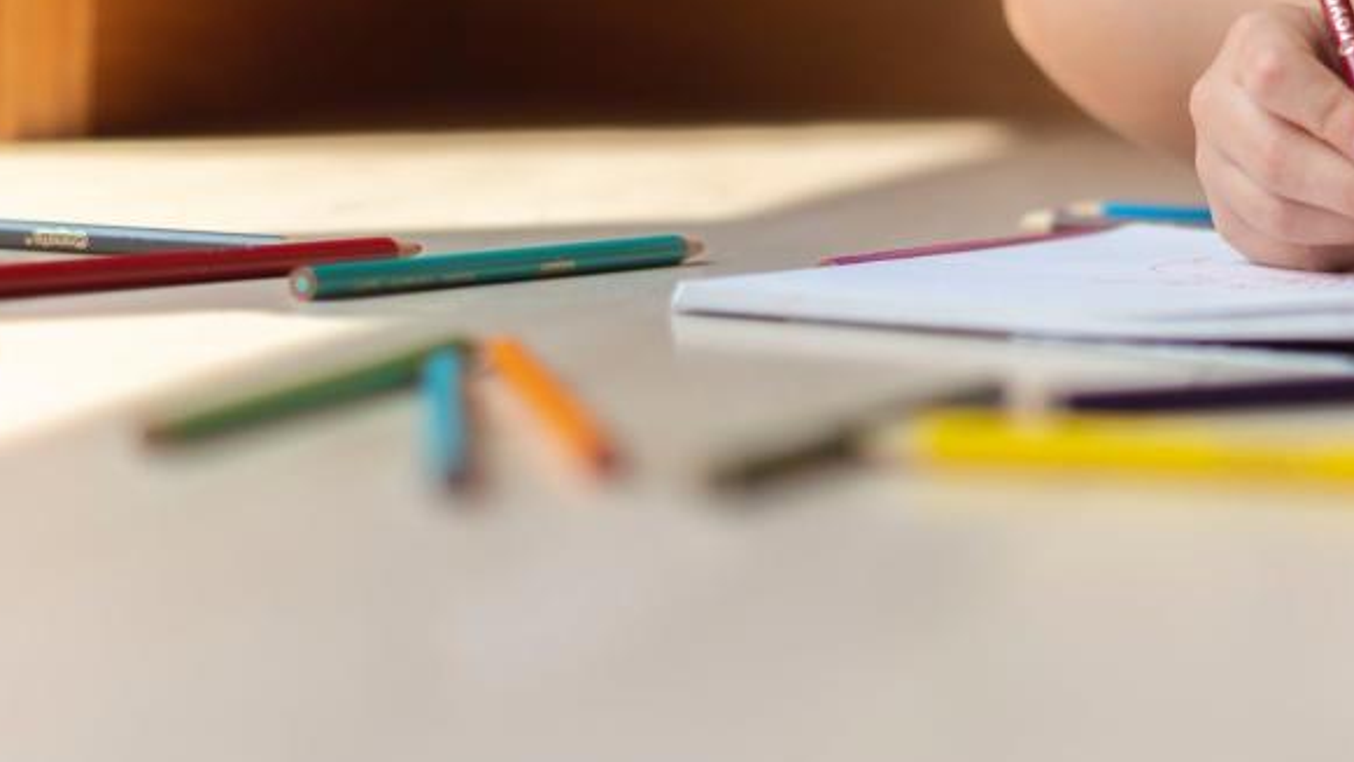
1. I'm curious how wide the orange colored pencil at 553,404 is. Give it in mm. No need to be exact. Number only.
8
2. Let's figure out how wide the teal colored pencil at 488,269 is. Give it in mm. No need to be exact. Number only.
8
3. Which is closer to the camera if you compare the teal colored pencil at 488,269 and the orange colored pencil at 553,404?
orange colored pencil
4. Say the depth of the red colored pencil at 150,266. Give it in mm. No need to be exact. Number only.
859
